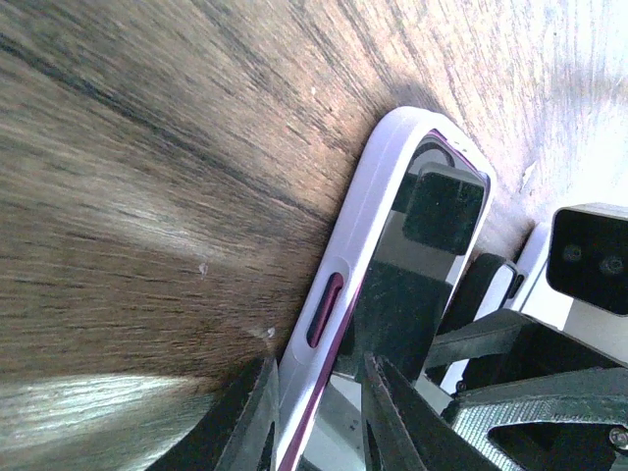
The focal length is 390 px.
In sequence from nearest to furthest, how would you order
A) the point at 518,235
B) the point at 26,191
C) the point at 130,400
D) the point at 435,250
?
the point at 26,191 → the point at 130,400 → the point at 435,250 → the point at 518,235

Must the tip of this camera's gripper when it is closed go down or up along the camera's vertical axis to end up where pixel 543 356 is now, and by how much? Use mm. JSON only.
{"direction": "down", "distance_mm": 21}

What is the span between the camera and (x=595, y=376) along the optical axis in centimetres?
13.9

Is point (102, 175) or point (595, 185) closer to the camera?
point (102, 175)

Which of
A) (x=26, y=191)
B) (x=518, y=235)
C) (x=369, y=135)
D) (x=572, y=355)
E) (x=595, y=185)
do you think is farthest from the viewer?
(x=595, y=185)

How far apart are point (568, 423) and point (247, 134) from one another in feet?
0.527

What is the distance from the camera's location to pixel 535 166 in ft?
0.708

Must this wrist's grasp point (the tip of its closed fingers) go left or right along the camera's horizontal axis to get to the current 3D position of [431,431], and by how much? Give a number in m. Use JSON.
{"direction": "right", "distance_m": 0.017}

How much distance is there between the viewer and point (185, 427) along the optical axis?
83 mm

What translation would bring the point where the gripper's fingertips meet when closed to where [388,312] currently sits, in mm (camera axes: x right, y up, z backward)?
(19, 14, -12)

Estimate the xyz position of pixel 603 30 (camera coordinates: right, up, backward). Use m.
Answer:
(0.158, 0.115, -0.210)

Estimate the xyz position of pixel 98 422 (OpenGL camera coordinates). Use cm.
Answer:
(-3.8, -3.2, -6.6)

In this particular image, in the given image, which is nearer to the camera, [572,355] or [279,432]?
[279,432]

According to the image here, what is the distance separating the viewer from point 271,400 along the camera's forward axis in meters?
0.088

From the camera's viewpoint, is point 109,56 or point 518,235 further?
point 518,235

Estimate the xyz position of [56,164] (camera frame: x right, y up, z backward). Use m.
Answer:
(-0.032, 0.009, -0.046)

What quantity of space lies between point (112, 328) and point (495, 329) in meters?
0.164

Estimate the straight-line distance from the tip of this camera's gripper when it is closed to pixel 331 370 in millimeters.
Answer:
3

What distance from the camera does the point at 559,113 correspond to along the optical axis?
0.688 ft

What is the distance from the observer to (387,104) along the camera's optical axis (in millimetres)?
91

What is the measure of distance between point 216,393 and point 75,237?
0.051 meters

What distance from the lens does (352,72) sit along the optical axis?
0.078 m

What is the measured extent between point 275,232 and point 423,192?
4.2 centimetres

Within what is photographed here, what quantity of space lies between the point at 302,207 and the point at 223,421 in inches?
1.72

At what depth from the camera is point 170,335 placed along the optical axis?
7.0 cm

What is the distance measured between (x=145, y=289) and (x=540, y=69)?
0.571 feet

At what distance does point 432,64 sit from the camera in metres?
0.098
